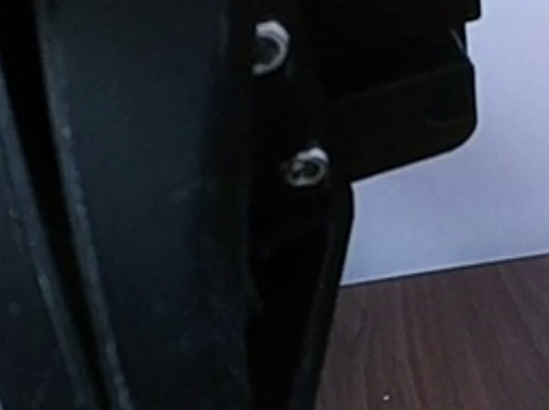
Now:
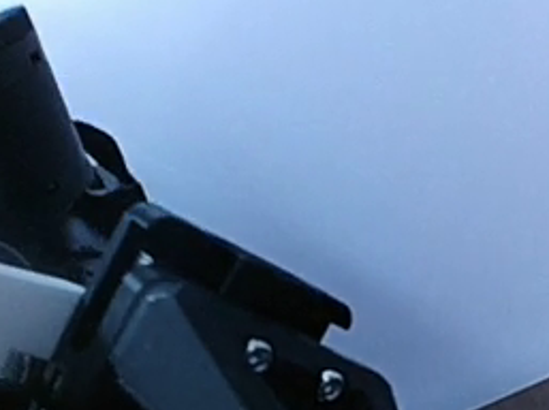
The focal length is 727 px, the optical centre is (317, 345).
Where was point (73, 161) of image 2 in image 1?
moved
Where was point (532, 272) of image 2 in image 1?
out of view
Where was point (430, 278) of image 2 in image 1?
hidden
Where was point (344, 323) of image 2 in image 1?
moved
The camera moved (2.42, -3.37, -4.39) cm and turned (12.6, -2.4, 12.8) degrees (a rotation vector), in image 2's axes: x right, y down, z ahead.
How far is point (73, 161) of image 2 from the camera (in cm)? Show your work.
Same point in image 1: it moved, so can't triangulate
Estimated depth ≈ 20.0 cm
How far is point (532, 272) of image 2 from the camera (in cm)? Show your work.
Same point in image 1: out of view, so can't triangulate
Estimated depth ≈ 76.5 cm
